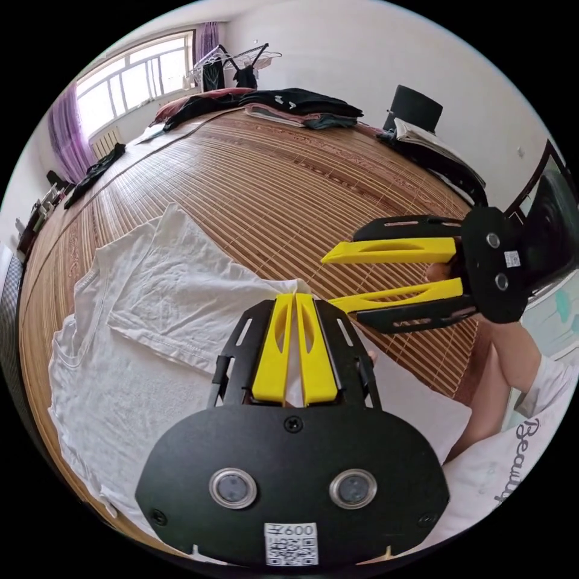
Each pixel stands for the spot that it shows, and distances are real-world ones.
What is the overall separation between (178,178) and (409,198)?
0.478 metres

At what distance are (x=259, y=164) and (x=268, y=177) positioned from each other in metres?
0.058

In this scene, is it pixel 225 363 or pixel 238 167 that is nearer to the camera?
pixel 225 363

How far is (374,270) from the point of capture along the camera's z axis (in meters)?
0.205

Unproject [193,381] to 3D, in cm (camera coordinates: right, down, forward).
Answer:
(-10.4, 9.0, 14.5)

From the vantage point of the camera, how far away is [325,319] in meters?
0.097

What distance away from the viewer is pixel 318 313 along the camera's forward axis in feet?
0.334

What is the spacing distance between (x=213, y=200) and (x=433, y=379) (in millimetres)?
415

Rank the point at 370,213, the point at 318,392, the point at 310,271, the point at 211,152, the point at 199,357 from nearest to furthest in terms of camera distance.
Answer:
the point at 318,392 < the point at 199,357 < the point at 310,271 < the point at 370,213 < the point at 211,152

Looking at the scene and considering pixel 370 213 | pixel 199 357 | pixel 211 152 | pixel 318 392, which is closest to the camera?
pixel 318 392

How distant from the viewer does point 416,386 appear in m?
0.155

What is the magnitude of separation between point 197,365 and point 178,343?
0.034 m

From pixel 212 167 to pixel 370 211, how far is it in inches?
13.06

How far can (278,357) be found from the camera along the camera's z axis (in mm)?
77

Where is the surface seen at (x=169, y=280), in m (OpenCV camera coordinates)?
(-0.157, -0.019, 0.180)

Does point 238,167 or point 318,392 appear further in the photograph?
point 238,167

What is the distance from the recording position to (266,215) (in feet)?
0.750

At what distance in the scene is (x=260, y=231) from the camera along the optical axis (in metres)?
0.217

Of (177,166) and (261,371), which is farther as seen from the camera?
(177,166)

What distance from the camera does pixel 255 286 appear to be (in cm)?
17.6

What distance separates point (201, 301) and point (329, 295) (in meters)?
0.147

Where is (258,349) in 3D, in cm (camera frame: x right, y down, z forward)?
(-1.7, 2.6, 7.9)

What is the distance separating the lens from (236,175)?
267 mm
